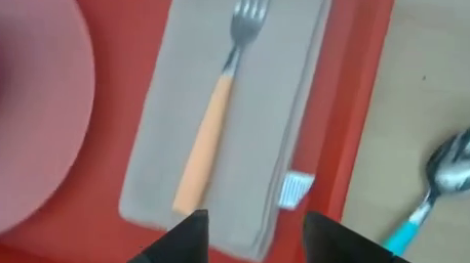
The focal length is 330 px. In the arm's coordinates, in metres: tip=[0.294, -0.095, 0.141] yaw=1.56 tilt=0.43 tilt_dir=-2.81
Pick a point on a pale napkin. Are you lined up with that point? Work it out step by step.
Pale napkin: at (250, 139)
Going straight down, the gripper lands at: (266, 203)
Error right in the picture ≈ -0.012 m
Error up in the picture ≈ 0.048 m
Picture right, in the arm's axes = (cos(yaw), sin(yaw)) = (cos(1.56), sin(1.56)) = (0.011, 1.000)
Picture up, in the arm's axes = (-sin(yaw), cos(yaw)) = (-1.000, 0.011)
Move = error right × picture right + error up × picture up = -0.012 × (0.011, 1.000) + 0.048 × (-1.000, 0.011) = (-0.048, -0.011) m
Goal = tip + move = (0.294, -0.095) + (-0.048, -0.011) = (0.246, -0.106) m
Length of the move = √((-0.048)² + (-0.011)²) = 0.049 m
Lined up (within 0.02 m)? 0.049 ≥ 0.02, so no
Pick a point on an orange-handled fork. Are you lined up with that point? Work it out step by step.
Orange-handled fork: at (214, 108)
Going straight down, the gripper lands at: (266, 203)
Error right in the picture ≈ -0.039 m
Error up in the picture ≈ 0.072 m
Picture right, in the arm's axes = (cos(yaw), sin(yaw)) = (cos(1.56), sin(1.56)) = (0.011, 1.000)
Picture up, in the arm's axes = (-sin(yaw), cos(yaw)) = (-1.000, 0.011)
Move = error right × picture right + error up × picture up = -0.039 × (0.011, 1.000) + 0.072 × (-1.000, 0.011) = (-0.072, -0.038) m
Goal = tip + move = (0.294, -0.095) + (-0.072, -0.038) = (0.222, -0.133) m
Length of the move = √((-0.072)² + (-0.038)²) = 0.081 m
Lined up (within 0.02 m)? 0.081 ≥ 0.02, so no
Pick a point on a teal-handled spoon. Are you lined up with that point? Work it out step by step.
Teal-handled spoon: at (451, 175)
Going straight down, the gripper lands at: (266, 203)
Error right in the picture ≈ 0.133 m
Error up in the picture ≈ 0.021 m
Picture right, in the arm's axes = (cos(yaw), sin(yaw)) = (cos(1.56), sin(1.56)) = (0.011, 1.000)
Picture up, in the arm's axes = (-sin(yaw), cos(yaw)) = (-1.000, 0.011)
Move = error right × picture right + error up × picture up = 0.133 × (0.011, 1.000) + 0.021 × (-1.000, 0.011) = (-0.020, 0.133) m
Goal = tip + move = (0.294, -0.095) + (-0.020, 0.133) = (0.274, 0.038) m
Length of the move = √((-0.020)² + 0.133²) = 0.134 m
Lined up (within 0.02 m)? 0.134 ≥ 0.02, so no
